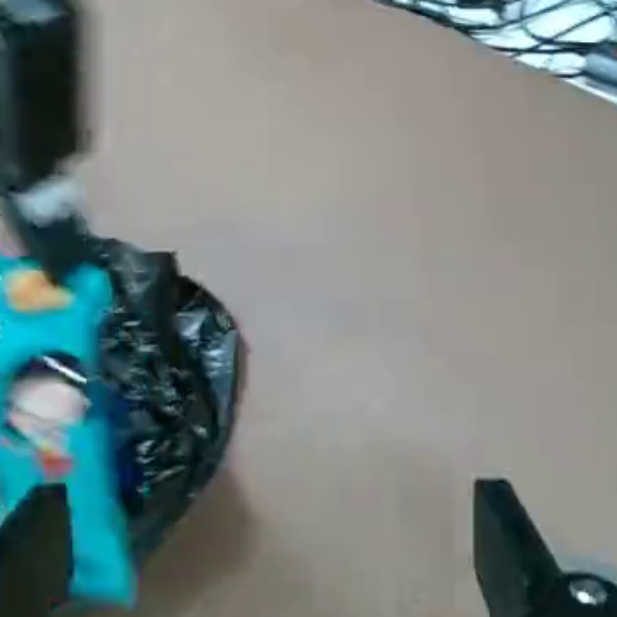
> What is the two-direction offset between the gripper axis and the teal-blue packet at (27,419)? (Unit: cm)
left: 16.3, down: 7.8
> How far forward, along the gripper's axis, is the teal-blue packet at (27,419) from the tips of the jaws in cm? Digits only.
24.1
